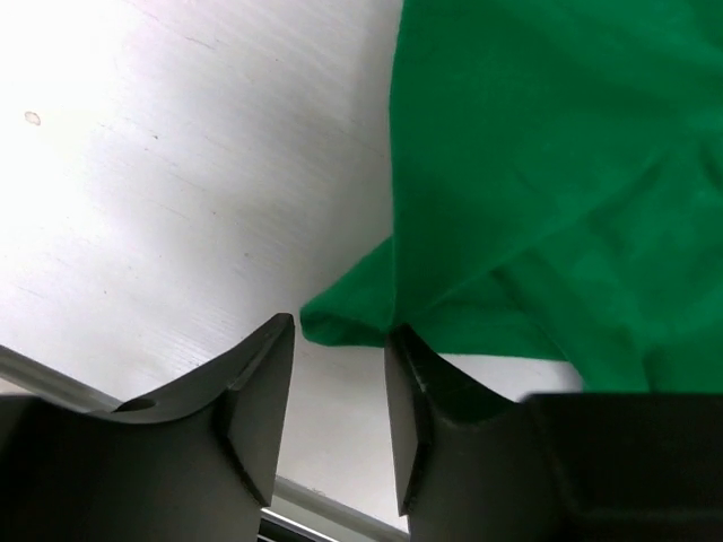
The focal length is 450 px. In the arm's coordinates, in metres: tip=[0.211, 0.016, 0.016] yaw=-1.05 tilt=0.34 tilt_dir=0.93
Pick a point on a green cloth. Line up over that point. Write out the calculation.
Green cloth: at (558, 123)
Going straight down, the gripper lands at: (340, 312)
Gap right in the image ~ 0.058 m
Gap up in the image ~ 0.067 m
Image right, in the arm's axes = (cos(yaw), sin(yaw)) = (cos(-1.05), sin(-1.05)) = (0.498, -0.867)
Image up, in the arm's axes = (-sin(yaw), cos(yaw)) = (0.867, 0.498)
Move = gap right * image right + gap up * image up = 0.058 * (0.498, -0.867) + 0.067 * (0.867, 0.498) = (0.087, -0.017) m
Goal = tip + move = (0.211, 0.016) + (0.087, -0.017) = (0.298, -0.001) m
Length of the move = sqrt(0.087**2 + (-0.017)**2) = 0.089 m
Lined up already (within 0.02 m)? 0.089 >= 0.02, so no
